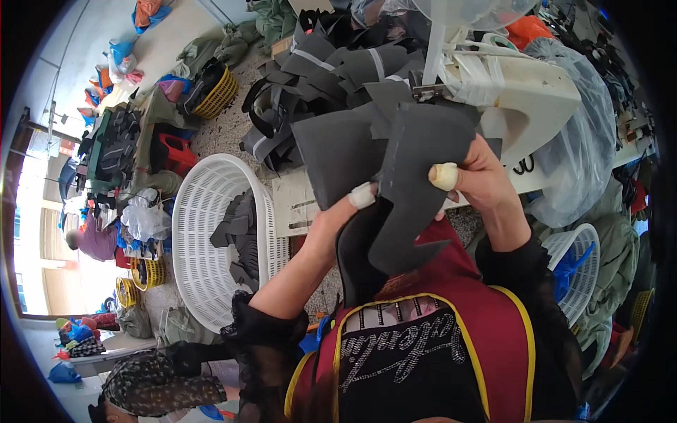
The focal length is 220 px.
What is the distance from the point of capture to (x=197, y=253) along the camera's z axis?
73.3cm

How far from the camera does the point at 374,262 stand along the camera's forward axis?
0.213m

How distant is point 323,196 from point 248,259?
0.731 m

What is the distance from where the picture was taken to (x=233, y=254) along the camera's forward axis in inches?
34.48

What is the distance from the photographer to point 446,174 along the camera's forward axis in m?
0.160

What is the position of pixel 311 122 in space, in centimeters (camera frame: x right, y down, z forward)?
(-2.3, -8.9, 20.0)

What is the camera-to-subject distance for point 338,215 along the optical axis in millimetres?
206

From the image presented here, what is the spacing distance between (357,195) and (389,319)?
141 mm

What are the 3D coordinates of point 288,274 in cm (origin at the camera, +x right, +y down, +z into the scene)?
(-5.8, 7.8, 25.9)

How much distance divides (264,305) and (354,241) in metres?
0.169

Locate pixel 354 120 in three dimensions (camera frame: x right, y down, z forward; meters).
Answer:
(0.021, -0.093, 0.204)

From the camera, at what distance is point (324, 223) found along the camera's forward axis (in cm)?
21.0

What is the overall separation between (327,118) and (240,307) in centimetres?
30.0

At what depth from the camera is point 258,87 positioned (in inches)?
17.87

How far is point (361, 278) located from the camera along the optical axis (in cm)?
24.4

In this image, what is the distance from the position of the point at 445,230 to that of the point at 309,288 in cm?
46.3

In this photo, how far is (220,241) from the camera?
2.673ft

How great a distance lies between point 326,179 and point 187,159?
1996 mm
